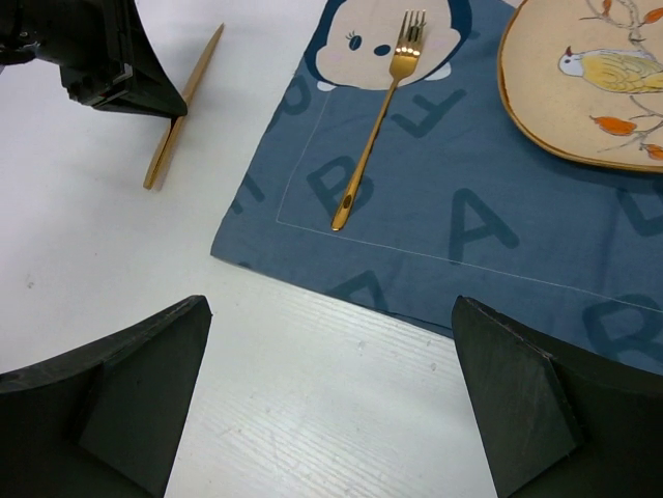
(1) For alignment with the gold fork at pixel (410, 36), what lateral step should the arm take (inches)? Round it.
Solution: For the gold fork at pixel (410, 36): 3 inches to the right.
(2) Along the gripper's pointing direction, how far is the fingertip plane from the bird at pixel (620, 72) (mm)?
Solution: Something like 212 millimeters.
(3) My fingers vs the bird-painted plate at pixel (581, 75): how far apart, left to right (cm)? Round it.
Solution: 19 centimeters to the right.
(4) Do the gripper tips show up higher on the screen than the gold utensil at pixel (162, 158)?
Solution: No.
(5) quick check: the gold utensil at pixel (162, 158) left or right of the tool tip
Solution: Left, I think.
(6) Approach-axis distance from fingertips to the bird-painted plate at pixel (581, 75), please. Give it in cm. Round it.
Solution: That'd be 22 centimeters.
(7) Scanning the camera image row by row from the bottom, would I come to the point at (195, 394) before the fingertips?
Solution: Yes.
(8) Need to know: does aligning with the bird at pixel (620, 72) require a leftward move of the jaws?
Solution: No
